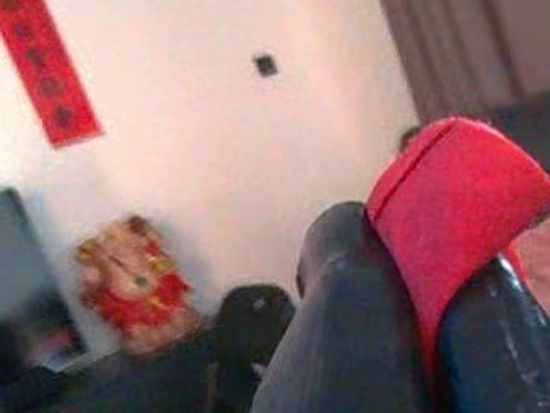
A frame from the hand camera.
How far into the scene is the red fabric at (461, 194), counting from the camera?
2.7 in
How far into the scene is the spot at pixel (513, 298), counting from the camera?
2.4 in
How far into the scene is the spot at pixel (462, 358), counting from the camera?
2.3 in
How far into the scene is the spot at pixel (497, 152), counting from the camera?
2.7 in
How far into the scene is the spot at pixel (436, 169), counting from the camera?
2.8 in
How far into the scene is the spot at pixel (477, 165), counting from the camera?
2.7 in
